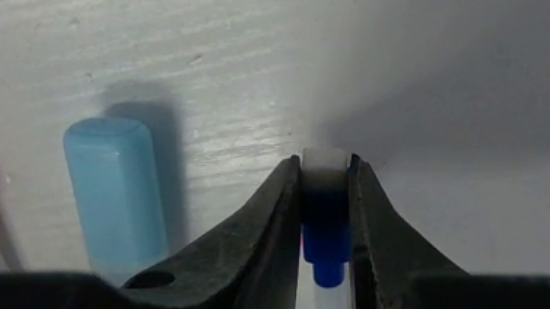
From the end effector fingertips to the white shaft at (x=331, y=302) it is 1.7 inches.
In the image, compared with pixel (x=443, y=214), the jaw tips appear higher.
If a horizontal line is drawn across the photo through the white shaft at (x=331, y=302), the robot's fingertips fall above it.
